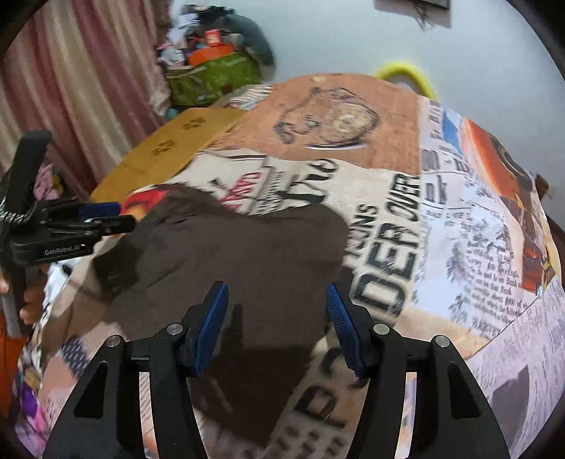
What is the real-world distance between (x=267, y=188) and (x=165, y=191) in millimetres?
158

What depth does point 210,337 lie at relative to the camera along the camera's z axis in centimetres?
8.2

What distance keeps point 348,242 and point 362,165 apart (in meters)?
0.191

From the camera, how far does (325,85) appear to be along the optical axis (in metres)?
0.458

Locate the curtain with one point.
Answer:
(71, 88)

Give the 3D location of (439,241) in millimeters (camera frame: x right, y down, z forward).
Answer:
(156, 7, 165)

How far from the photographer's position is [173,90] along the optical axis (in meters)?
1.253

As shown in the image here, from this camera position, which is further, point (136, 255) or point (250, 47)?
point (250, 47)

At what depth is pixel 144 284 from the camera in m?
0.184

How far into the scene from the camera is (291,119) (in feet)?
1.465

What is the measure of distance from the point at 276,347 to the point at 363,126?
40.8 cm

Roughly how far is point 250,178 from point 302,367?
0.998 ft

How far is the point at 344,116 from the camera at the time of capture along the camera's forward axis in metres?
0.403

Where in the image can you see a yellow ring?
[406, 72]

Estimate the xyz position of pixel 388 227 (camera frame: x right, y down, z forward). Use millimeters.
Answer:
(105, -6, 185)

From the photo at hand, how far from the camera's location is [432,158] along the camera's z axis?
26.3 cm

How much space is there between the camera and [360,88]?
438 millimetres

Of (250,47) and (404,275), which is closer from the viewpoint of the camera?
(404,275)

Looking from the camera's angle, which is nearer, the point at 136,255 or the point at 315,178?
the point at 136,255
